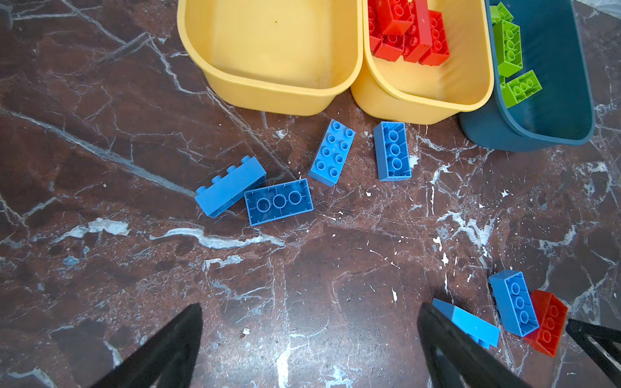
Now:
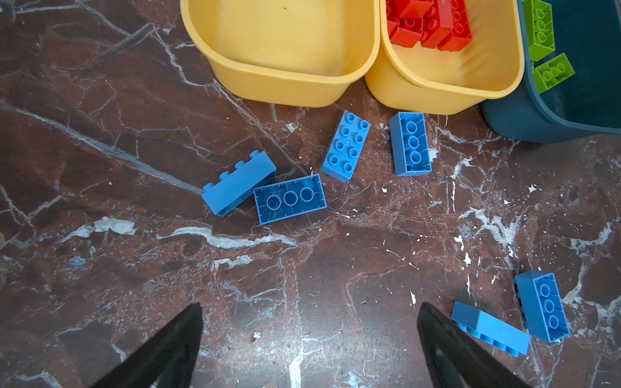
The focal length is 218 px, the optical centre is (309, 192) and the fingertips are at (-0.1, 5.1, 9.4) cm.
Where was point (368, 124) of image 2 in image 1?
[353, 132]
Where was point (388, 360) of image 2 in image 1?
[370, 354]
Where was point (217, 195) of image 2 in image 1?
[209, 198]
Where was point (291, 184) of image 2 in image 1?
[280, 188]
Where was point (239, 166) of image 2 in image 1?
[230, 170]
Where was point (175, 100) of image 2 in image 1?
[169, 107]
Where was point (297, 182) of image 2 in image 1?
[286, 186]
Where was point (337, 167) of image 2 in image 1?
[324, 173]
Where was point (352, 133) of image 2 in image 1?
[338, 140]
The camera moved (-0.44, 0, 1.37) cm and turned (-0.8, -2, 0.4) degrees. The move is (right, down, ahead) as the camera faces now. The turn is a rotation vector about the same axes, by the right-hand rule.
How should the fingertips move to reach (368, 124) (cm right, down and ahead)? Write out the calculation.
Same point in image 1: (353, 132)
Lens distortion: small
With the camera's turn undone = (353, 132) rotated by (0.8, 2, -0.4) degrees = (361, 128)
Disparity in x = 361 - 368 = -7 px, too small to triangulate
Estimated depth: about 23.0 cm
Right of the camera: about 6.2 cm
Down from the camera: about -6.8 cm
Offset = (right, down, depth) - fingertips = (6.2, -6.8, 23.0) - (-0.1, 5.1, 9.4) = (6.3, -11.9, 13.6) cm
Between the fingers? no
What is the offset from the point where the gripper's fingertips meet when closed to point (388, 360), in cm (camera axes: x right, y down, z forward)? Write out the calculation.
Same point in image 1: (370, 354)
Lens distortion: small
With the camera's turn undone = (370, 354) rotated by (0.8, 2, -0.4) degrees = (379, 351)
Disparity in x = 379 - 388 = -9 px, too small to triangulate
Estimated depth: about 22.2 cm
Right of the camera: about 8.0 cm
Down from the camera: about 16.0 cm
Offset = (right, down, depth) - fingertips = (8.0, 16.0, 22.2) - (-0.1, 5.1, 9.4) = (8.1, 10.9, 12.8) cm
Between the fingers? no
